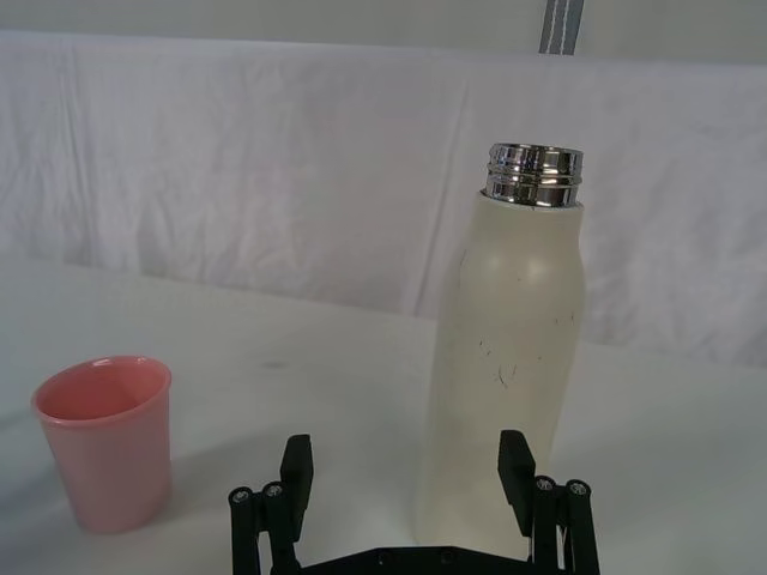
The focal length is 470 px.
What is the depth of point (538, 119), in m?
0.535
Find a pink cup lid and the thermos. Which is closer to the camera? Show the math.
Pink cup lid: pixel (107, 437), depth: about 23.8 cm
Thermos: pixel (506, 365), depth: about 20.5 cm
Compare the depths: 20.5 < 23.8
Answer: thermos
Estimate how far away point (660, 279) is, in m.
0.565
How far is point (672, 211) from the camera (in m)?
0.539
